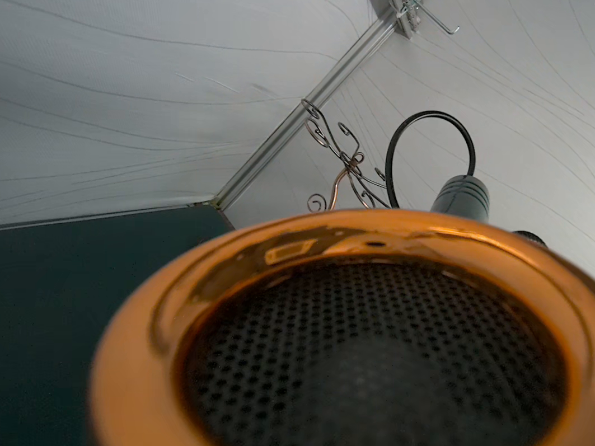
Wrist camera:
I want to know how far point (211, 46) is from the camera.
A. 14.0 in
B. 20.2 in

B

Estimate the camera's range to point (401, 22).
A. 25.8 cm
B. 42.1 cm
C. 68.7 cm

C

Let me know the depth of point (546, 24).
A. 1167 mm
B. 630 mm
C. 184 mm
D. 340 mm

B

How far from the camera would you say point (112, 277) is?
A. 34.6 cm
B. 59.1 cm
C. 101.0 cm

B

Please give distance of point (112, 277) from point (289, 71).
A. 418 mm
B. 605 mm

A

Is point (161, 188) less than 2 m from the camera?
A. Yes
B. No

A

